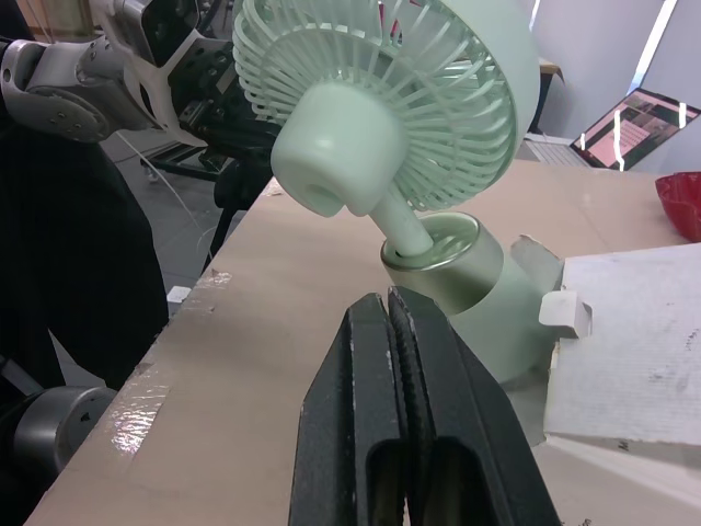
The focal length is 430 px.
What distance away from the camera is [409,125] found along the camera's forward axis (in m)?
0.17

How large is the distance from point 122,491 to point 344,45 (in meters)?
0.24

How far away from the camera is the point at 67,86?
0.28 m

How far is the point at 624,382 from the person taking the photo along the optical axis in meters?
0.20

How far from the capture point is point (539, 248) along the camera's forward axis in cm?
29.3

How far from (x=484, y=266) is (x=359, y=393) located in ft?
0.63

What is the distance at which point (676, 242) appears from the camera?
1.832 ft

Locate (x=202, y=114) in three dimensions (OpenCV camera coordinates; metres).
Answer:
(-0.090, -0.088, 0.253)

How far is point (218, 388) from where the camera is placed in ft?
0.95

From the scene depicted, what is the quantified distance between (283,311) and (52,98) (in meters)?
0.22

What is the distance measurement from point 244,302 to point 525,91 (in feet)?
0.92

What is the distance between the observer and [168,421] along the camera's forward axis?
0.27 meters

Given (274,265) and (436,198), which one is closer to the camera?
(436,198)

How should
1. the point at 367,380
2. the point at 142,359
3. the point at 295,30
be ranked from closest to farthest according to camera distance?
the point at 367,380
the point at 295,30
the point at 142,359

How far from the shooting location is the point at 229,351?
1.047 feet

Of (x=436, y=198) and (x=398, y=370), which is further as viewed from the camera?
(x=436, y=198)

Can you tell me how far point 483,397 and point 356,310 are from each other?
1.10 inches

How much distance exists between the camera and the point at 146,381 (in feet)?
0.94

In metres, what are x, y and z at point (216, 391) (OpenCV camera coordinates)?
(-0.093, 0.086, 0.288)

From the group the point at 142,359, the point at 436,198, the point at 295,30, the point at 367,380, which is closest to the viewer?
the point at 367,380

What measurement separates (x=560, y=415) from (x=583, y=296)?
0.278 feet

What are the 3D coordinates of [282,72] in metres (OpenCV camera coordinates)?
(-0.030, -0.078, 0.176)

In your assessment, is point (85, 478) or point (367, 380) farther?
point (85, 478)
